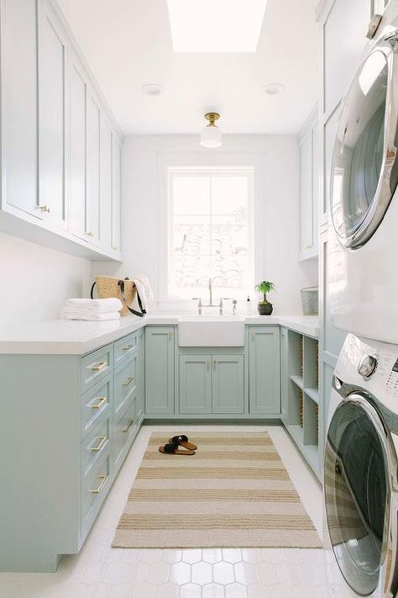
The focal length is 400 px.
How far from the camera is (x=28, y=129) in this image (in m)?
1.69

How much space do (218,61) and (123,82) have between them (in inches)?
27.2

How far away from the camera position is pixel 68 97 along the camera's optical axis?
7.25ft

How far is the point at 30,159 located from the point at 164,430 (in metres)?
2.17

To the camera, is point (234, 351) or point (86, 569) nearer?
point (86, 569)

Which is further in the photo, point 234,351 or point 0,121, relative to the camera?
point 234,351

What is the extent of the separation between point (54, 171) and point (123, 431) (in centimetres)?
149

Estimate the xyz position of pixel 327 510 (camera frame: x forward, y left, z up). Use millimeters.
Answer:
(1022, -329, -540)

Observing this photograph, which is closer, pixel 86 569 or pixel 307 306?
pixel 86 569

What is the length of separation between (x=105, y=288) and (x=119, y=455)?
1.37 metres

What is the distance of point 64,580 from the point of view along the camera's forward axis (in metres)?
1.47

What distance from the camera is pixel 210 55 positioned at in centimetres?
243

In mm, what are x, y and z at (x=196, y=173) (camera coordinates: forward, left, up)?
(3834, 28, 1197)

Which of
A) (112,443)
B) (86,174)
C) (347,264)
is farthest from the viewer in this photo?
(86,174)

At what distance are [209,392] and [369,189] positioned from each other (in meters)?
2.55

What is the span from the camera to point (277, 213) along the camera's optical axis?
3.76 meters

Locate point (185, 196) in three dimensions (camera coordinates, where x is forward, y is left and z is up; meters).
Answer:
(3.86, 0.13, 0.99)

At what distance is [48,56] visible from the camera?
1.92 metres

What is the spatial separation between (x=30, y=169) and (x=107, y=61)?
1.23 metres

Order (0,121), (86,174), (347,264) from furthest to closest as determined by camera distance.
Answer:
(86,174)
(0,121)
(347,264)

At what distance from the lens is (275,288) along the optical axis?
375cm

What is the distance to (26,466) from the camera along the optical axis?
1.49 m

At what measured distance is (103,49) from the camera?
2373 mm
